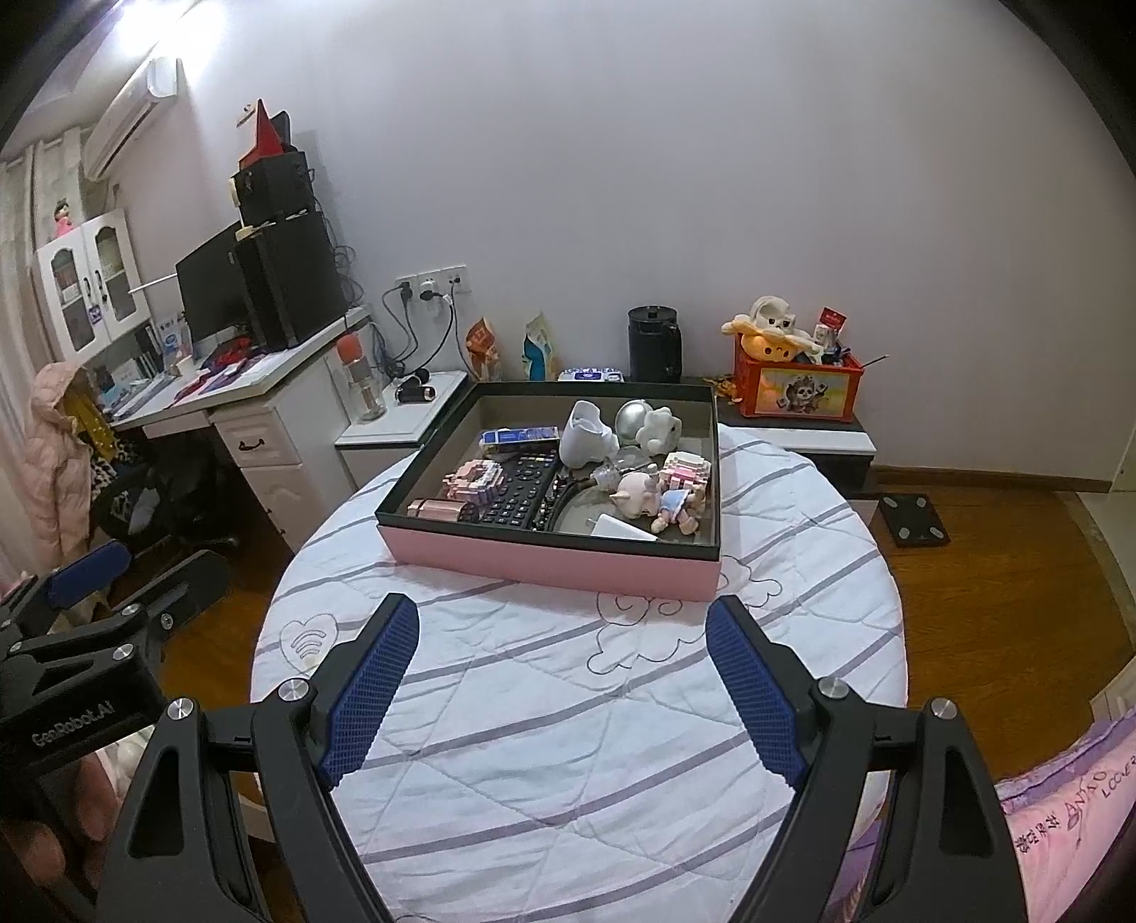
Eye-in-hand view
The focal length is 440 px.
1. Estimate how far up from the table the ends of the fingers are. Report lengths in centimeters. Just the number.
16.3
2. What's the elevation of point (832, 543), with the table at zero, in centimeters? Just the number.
0.0
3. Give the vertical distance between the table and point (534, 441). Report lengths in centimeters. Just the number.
2.9
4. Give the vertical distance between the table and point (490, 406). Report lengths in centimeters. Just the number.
3.0
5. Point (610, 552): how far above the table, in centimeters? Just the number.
4.4
